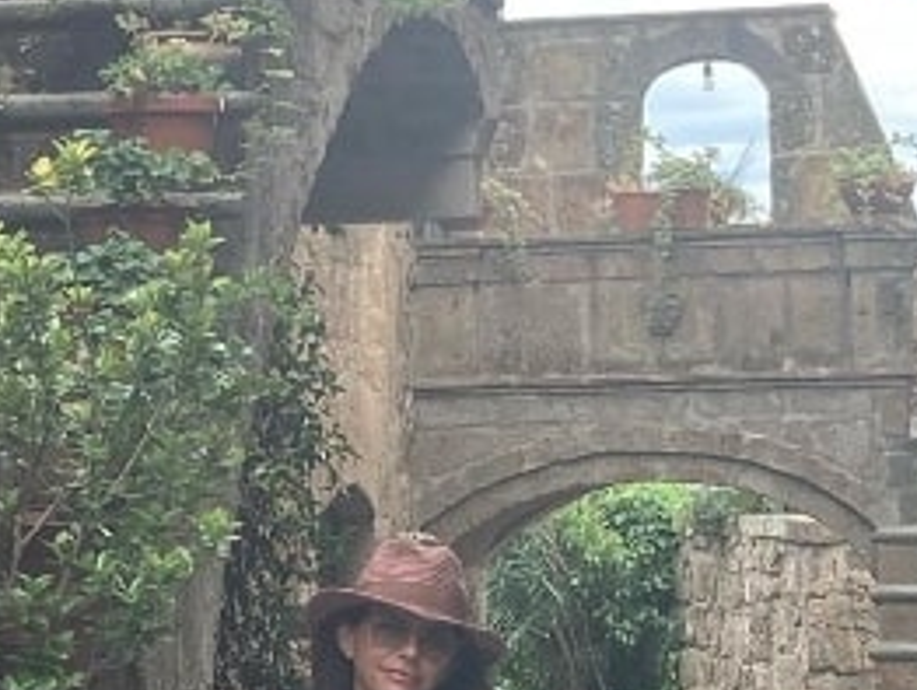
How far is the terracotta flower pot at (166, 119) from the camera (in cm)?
684.0
